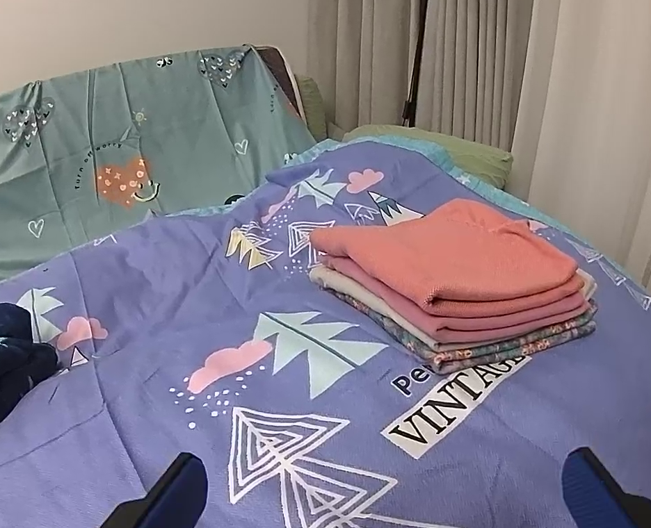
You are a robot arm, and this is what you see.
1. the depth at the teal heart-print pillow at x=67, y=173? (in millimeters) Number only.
926
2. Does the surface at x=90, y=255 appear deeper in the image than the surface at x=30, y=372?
Yes
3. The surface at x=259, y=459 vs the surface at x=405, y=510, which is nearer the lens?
surface at x=405, y=510
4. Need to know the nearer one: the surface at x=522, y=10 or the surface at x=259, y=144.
surface at x=522, y=10
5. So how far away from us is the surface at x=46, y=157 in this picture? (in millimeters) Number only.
890
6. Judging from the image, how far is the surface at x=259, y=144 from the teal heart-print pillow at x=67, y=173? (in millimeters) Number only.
533
